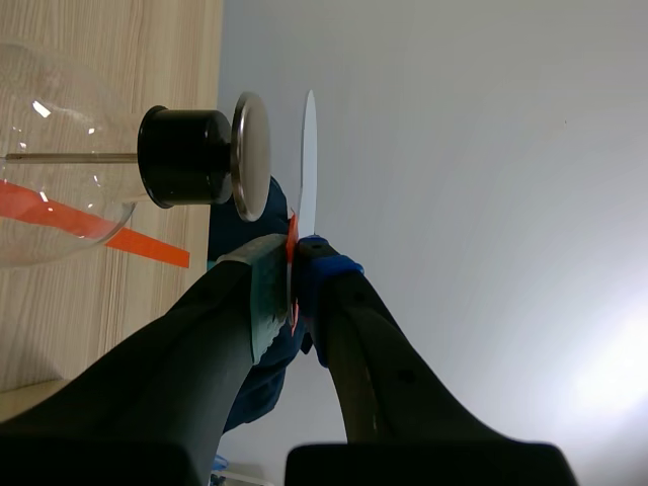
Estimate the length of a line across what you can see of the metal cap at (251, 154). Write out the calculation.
Real span ≈ 4.8 cm
Opposite edges: (251, 92), (251, 221)
Span in the image = 221 - 92 = 129 px
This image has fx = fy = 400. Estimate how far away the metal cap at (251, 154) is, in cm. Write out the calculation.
Depth = focal length · real span / span in the image = 400 · 4.8 / 129 = 14.9 cm
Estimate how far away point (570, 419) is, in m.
1.519
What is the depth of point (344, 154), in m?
1.019
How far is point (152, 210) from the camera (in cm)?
38.4
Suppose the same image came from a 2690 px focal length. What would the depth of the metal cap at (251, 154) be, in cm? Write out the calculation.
Depth = focal length · real span / span in the image = 2690 · 4.8 / 129 = 100.1 cm
